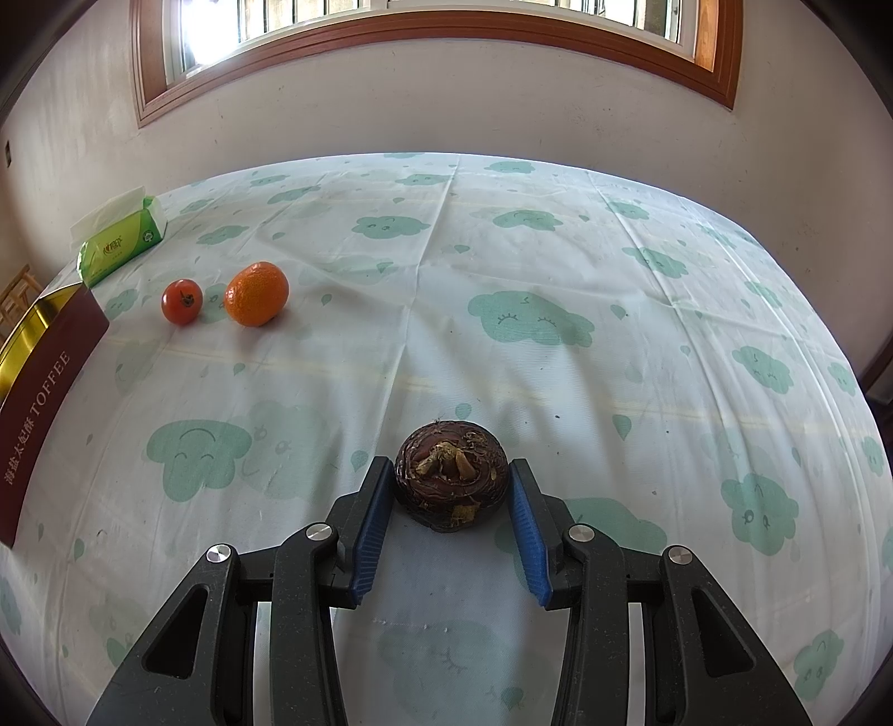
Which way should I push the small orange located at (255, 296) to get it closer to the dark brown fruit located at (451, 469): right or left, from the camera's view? right
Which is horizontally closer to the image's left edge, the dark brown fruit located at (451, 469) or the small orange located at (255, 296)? the small orange
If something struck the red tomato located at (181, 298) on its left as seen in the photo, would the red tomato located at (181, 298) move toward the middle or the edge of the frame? the middle
